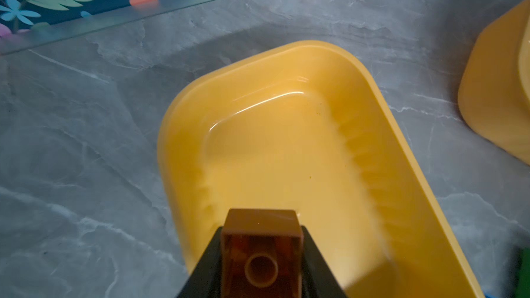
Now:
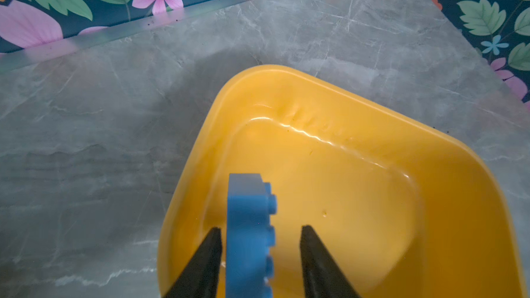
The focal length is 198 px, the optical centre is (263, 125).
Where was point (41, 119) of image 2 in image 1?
[349, 6]
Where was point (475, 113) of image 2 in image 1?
out of view
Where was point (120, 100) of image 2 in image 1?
[394, 2]
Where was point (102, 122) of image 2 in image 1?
[385, 15]
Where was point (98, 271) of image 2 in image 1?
[395, 104]
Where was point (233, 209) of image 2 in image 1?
moved
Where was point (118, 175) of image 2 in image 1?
[400, 51]
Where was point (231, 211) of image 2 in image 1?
moved
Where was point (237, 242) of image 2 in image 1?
moved
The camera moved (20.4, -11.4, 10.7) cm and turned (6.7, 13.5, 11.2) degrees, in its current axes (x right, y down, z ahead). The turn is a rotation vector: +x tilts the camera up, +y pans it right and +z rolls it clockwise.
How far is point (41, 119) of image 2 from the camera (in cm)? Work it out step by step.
In image 1: (349, 6)
Lens distortion: small, but non-square pixels can throw off triangulation
Depth ≈ 16.3 cm
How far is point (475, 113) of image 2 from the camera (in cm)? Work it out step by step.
In image 1: out of view, so can't triangulate
Depth ≈ 28.6 cm
